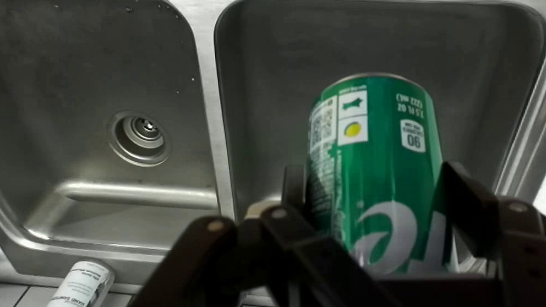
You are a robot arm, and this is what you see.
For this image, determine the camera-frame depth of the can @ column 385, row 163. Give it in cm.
13.8 centimetres
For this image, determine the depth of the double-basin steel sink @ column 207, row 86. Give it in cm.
48.7 centimetres
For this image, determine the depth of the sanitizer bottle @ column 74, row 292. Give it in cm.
66.4 centimetres
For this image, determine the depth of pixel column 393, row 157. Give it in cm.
13.9 centimetres
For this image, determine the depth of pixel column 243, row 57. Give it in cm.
56.3 centimetres
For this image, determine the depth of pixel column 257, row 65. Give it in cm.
58.5 centimetres
